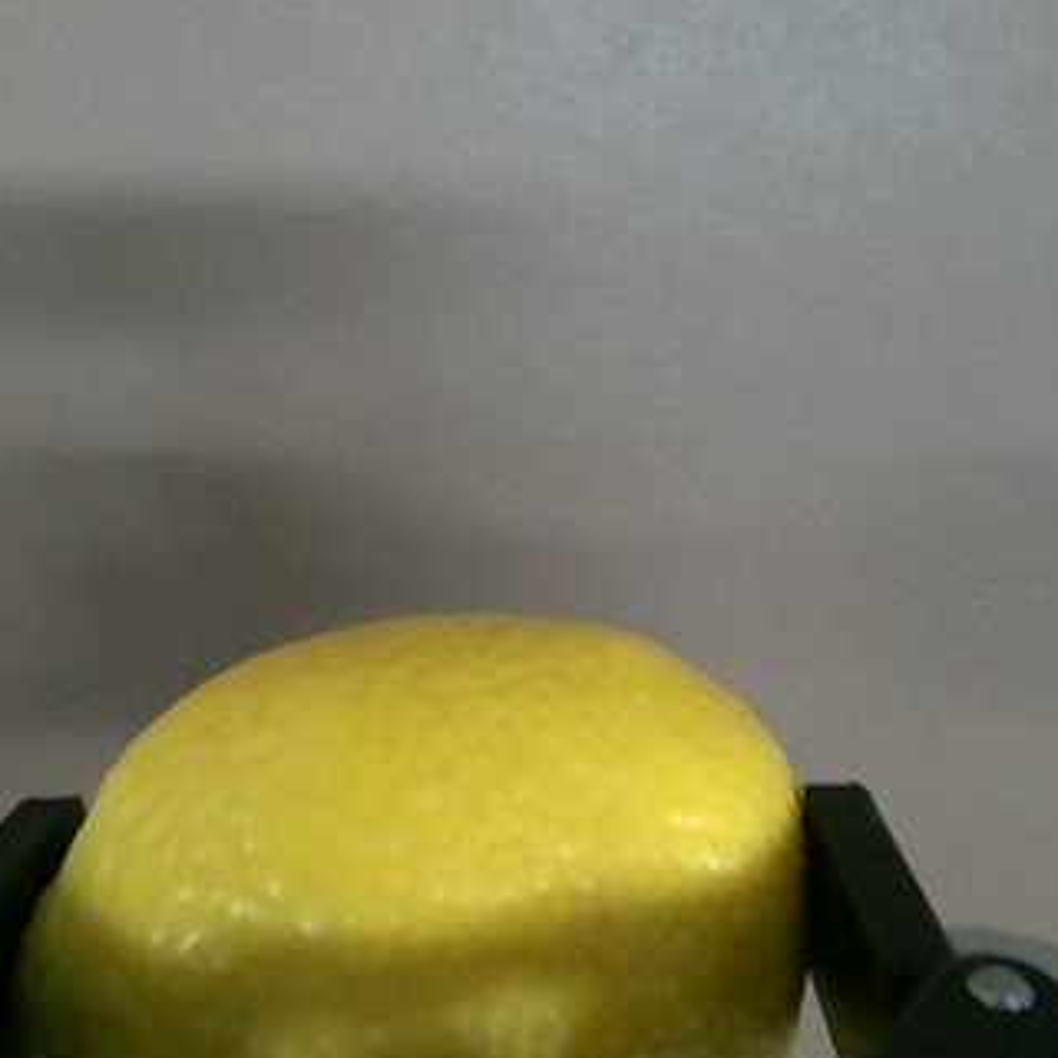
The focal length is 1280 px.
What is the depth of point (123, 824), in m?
0.128
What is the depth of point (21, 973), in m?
0.129
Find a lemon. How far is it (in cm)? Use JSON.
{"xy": [438, 871], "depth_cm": 11.9}
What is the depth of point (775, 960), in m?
0.131
